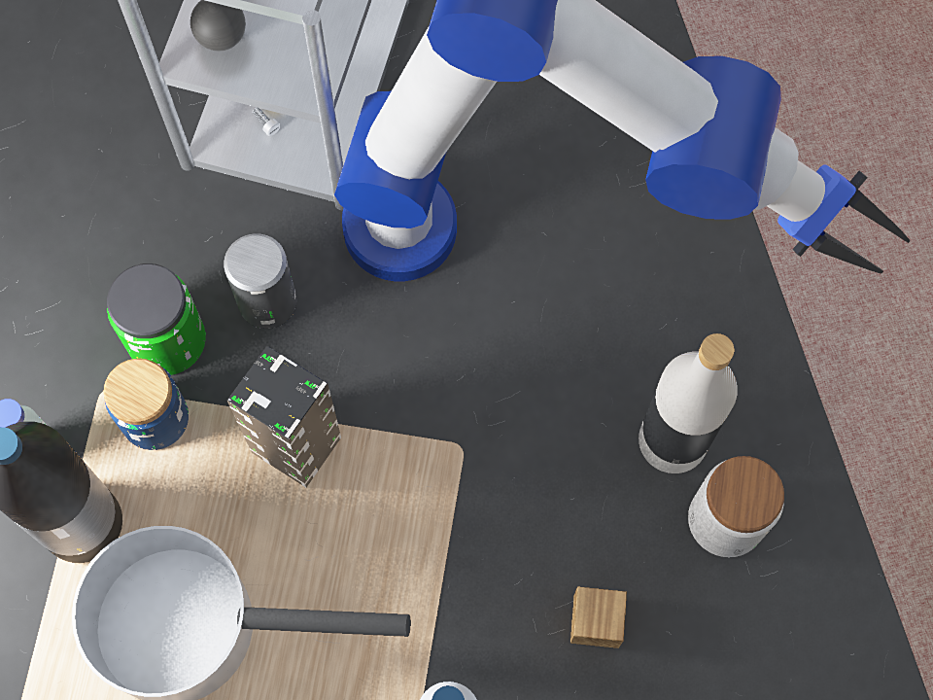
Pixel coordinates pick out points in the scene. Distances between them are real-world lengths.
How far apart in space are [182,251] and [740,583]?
72.5cm

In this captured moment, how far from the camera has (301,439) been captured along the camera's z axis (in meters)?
1.527

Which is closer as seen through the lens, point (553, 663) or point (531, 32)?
point (531, 32)

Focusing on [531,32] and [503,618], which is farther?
[503,618]

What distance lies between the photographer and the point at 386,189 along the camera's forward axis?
1533 mm

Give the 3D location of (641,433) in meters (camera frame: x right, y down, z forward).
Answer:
(0.190, 0.090, 1.654)

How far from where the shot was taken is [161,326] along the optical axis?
62.33 inches

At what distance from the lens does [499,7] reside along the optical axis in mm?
1186

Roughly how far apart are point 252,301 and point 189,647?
0.370 metres

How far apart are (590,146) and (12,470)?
780mm

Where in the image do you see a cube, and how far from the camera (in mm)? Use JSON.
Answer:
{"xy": [599, 617], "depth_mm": 1566}

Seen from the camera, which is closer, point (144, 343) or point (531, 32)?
point (531, 32)

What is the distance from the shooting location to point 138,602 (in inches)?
63.50

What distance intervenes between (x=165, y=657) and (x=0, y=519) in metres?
0.239

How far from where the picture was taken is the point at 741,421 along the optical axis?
66.52 inches

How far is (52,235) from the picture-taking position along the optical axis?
1.757 meters

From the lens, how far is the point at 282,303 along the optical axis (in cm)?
167.0

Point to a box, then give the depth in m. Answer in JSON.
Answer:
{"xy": [286, 416], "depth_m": 1.485}

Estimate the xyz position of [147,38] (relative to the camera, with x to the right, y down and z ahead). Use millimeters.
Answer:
(-316, -308, 1516)
